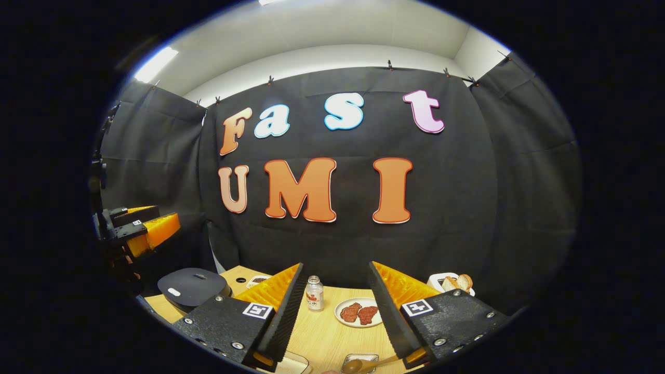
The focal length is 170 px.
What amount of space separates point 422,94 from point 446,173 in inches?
20.84

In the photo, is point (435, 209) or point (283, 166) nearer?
point (435, 209)

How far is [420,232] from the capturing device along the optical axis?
2.194 ft

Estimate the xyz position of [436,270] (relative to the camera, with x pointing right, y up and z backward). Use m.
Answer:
(0.523, -0.466, -0.630)

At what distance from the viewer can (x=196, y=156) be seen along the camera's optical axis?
928 millimetres

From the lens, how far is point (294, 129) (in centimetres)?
79.5

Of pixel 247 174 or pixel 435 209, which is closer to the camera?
pixel 435 209

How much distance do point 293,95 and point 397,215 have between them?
926 millimetres

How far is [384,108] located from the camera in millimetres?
722

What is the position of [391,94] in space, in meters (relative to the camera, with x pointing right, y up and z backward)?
(0.311, 0.585, -0.720)

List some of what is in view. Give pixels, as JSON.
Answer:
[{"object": "small clear container", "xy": [362, 357]}]

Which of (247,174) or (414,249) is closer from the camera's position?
(414,249)

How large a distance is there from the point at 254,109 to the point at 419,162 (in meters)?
1.018

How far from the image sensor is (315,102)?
78.6 centimetres

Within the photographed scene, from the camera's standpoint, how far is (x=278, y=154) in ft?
2.650

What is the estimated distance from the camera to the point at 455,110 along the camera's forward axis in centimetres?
65.7

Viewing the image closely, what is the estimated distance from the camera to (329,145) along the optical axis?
0.757 m

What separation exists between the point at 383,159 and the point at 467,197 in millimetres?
480
